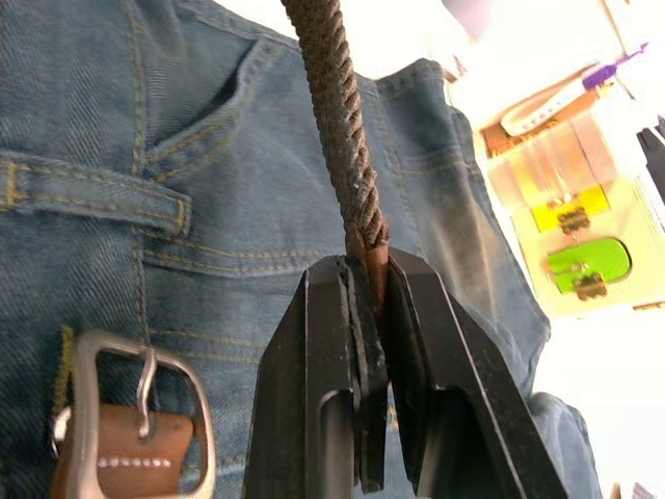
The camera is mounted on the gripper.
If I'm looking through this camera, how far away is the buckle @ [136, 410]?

0.100 meters

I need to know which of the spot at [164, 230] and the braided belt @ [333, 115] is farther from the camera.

the spot at [164, 230]

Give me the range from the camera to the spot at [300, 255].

0.184 meters

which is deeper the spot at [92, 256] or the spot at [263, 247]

the spot at [263, 247]

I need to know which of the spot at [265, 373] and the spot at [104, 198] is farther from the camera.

the spot at [104, 198]

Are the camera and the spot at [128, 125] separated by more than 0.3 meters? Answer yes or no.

no

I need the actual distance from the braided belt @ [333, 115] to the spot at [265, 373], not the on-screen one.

0.050 meters

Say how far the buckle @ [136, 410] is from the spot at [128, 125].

0.092 meters

